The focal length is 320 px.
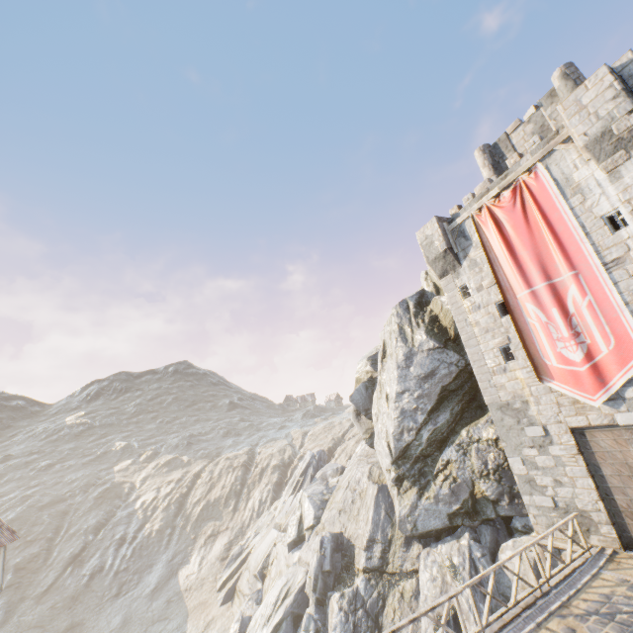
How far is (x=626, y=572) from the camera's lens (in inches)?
376

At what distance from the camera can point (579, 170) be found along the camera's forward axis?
11.1 metres

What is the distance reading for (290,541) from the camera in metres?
28.5

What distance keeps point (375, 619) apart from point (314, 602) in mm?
5122

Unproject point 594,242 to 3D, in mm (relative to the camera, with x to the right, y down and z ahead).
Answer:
(9532, -2523, 10836)

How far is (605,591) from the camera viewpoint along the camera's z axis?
893cm

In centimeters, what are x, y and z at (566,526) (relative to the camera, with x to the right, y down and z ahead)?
(946, 796, 1199)

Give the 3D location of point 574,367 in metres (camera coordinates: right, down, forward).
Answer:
(9.22, 1.82, 11.33)

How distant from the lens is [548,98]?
16.5 metres

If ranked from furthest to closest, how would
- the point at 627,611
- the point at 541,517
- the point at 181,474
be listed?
the point at 181,474 → the point at 541,517 → the point at 627,611

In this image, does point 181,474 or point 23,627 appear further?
point 181,474

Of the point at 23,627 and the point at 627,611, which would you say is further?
the point at 23,627

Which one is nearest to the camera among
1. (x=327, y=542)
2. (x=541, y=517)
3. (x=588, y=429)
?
(x=588, y=429)

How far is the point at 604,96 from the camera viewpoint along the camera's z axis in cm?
1004

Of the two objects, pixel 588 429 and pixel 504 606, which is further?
pixel 588 429

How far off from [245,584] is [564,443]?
32600 mm

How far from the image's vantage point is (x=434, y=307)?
2052 cm

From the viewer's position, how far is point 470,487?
16.4m

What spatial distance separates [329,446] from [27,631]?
3874 cm

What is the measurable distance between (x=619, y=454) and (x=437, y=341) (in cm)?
909

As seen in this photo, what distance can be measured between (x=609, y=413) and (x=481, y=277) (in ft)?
22.4

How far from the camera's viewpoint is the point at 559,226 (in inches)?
460

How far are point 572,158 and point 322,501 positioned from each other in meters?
30.6
